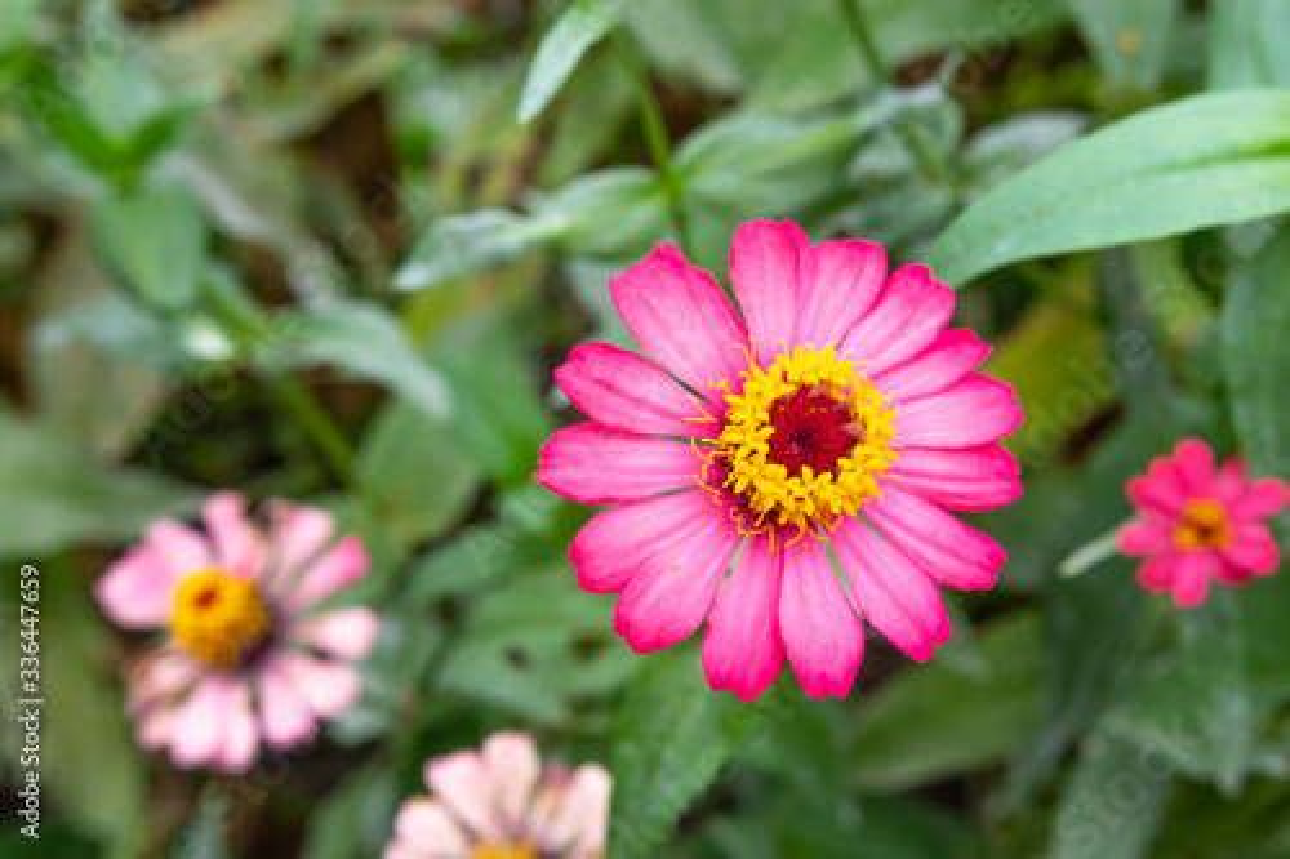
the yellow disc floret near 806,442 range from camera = 21.4 cm
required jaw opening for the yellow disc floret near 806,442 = 2.1 cm
